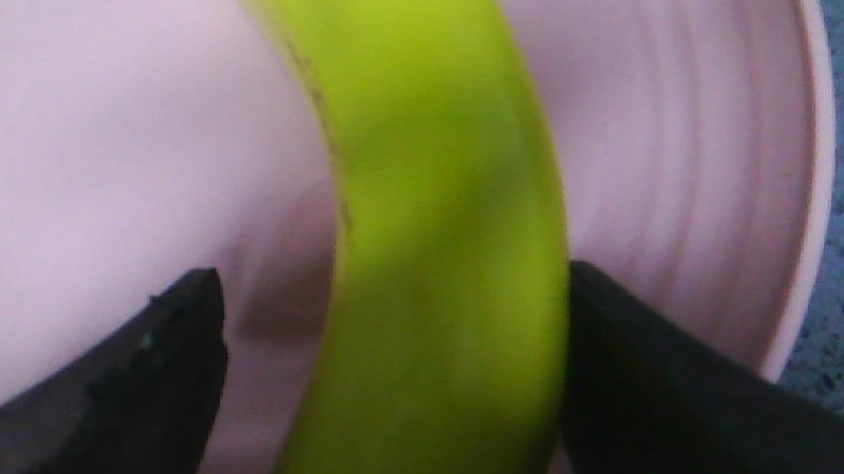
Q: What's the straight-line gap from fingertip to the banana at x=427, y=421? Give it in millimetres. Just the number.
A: 23
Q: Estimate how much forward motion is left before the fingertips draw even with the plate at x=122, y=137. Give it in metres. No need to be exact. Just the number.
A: 0.04
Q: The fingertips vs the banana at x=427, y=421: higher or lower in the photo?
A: higher
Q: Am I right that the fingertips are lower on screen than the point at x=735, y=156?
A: yes
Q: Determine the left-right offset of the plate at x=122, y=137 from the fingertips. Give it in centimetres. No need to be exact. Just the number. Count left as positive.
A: 5
